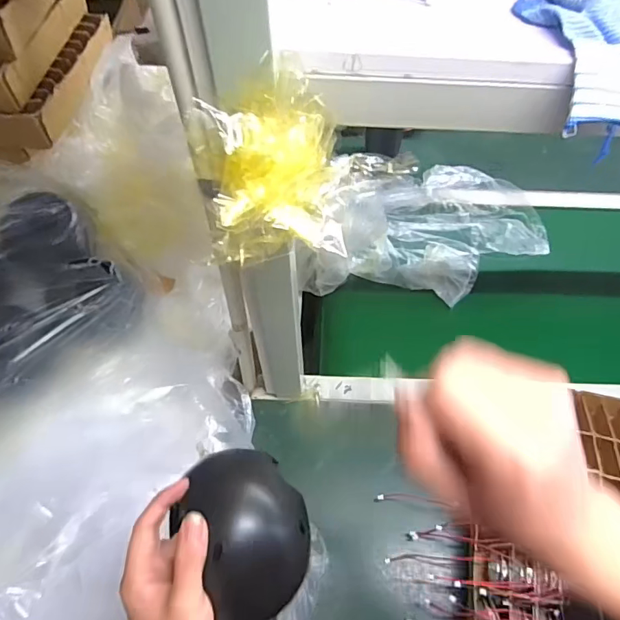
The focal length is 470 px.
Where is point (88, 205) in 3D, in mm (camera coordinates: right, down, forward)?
(-343, -162, 752)

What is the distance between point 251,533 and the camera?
350 mm

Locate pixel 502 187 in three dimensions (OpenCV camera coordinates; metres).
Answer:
(0.380, -0.240, 0.900)

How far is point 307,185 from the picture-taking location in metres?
0.296

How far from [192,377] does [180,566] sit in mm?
368

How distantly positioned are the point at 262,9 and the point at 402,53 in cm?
11.1

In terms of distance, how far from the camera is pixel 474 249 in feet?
2.933

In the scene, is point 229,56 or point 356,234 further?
point 356,234

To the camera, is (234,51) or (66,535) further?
(66,535)

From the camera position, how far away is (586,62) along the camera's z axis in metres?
0.324

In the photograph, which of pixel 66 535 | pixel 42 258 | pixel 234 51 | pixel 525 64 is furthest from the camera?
pixel 42 258

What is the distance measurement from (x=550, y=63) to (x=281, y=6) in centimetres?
20.0

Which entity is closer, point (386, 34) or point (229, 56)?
point (229, 56)

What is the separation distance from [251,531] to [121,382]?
0.382 metres

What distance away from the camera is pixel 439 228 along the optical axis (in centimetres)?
92.2

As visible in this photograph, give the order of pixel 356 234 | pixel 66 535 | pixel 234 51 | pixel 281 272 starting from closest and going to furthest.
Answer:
pixel 234 51 → pixel 281 272 → pixel 66 535 → pixel 356 234

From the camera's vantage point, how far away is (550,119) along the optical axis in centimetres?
35.3

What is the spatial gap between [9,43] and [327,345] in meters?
0.636

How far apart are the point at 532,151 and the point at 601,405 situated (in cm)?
70.0

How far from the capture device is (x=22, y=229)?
708 mm

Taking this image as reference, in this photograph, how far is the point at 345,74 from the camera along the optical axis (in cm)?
33.6

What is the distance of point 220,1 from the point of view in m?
0.265

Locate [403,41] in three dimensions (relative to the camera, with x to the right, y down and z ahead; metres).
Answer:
(0.070, -0.197, 0.344)
